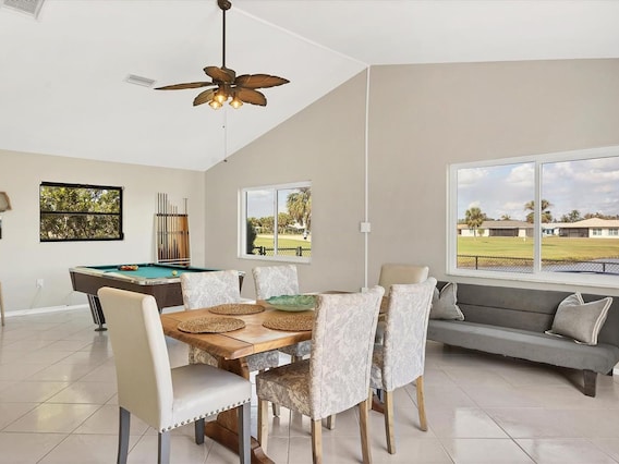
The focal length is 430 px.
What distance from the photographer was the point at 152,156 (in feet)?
23.1

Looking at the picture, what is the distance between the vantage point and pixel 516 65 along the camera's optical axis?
175 inches

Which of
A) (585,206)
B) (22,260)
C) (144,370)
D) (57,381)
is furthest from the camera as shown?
(22,260)

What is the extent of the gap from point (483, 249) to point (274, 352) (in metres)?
2.83

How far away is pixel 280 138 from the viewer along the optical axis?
6.71 metres

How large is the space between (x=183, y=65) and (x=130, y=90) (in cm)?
83

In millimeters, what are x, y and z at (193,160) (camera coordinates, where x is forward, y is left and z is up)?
(7542, 2040, 1252)

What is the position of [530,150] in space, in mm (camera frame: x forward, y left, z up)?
(4392, -2194, 808)

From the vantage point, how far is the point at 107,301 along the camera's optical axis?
7.00 ft

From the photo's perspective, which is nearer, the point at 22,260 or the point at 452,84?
the point at 452,84

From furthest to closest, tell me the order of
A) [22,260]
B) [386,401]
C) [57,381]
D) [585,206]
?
1. [22,260]
2. [585,206]
3. [57,381]
4. [386,401]

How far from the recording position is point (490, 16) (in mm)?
3562

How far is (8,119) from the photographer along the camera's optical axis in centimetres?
523

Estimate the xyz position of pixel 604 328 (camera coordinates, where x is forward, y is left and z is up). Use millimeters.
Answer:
(3701, -2457, -805)

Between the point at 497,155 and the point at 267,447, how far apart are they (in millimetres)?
3663

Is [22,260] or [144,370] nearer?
[144,370]

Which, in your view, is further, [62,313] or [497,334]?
[62,313]

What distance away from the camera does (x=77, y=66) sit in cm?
451

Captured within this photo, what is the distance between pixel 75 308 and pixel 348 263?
13.9ft

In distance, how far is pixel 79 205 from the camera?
21.8ft

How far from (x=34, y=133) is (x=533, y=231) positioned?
619 cm

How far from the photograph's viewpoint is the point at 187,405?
202 cm

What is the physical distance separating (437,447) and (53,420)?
8.07 feet
